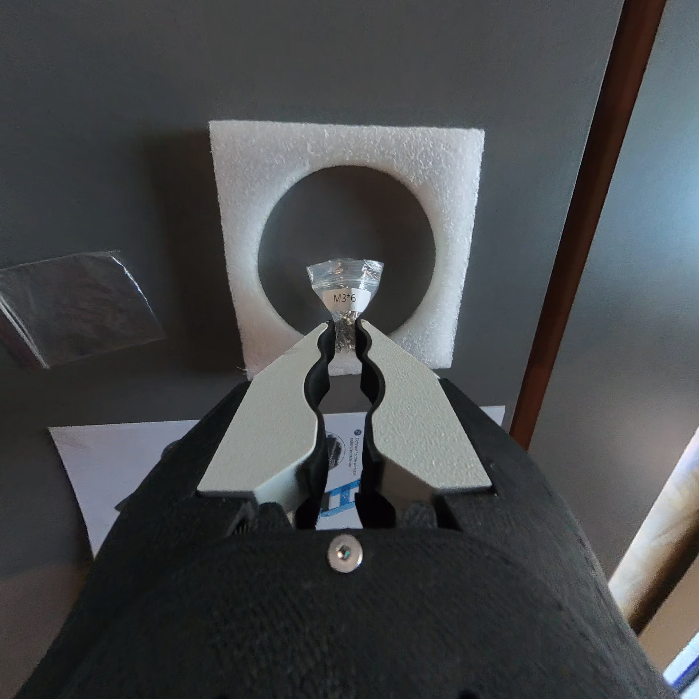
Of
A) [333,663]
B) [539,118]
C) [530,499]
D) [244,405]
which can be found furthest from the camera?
[539,118]

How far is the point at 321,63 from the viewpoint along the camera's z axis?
0.401 feet

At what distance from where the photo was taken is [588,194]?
166 mm

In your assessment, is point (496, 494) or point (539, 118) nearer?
point (496, 494)

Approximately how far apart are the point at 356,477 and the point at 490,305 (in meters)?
0.148

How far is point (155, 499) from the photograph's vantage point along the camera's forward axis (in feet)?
0.204

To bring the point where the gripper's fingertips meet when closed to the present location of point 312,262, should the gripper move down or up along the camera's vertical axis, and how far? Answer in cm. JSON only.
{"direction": "up", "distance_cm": 3.2}

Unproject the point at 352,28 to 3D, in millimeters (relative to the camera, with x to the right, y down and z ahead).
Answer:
(1, -131, 119)

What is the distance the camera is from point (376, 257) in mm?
156

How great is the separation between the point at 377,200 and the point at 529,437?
207mm

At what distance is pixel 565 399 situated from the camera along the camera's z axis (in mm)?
216

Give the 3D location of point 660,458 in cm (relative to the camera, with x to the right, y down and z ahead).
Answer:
(27.5, 9.7, 25.9)

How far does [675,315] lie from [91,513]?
0.413 m

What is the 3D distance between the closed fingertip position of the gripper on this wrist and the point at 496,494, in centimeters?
10.6

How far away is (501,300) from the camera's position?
0.580 ft

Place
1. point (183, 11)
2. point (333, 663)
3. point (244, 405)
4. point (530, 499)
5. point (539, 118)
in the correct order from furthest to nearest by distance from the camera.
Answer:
point (539, 118) → point (183, 11) → point (244, 405) → point (530, 499) → point (333, 663)

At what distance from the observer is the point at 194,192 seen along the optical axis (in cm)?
13.3

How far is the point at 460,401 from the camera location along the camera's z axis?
8.7 cm

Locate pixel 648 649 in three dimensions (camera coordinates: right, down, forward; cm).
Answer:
(284.7, 285.8, 279.2)

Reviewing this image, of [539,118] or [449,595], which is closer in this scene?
[449,595]

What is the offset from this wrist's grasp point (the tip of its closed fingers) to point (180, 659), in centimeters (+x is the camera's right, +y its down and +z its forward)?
(-2.1, 5.5, -11.4)

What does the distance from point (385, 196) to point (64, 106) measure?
135 millimetres

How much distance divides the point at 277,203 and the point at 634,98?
0.183m

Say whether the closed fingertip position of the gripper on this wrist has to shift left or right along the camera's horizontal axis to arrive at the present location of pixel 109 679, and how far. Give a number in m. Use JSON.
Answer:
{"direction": "left", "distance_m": 0.030}

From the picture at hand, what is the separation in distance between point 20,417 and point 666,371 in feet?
1.386

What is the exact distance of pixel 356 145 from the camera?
125 mm

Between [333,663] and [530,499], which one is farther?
[530,499]
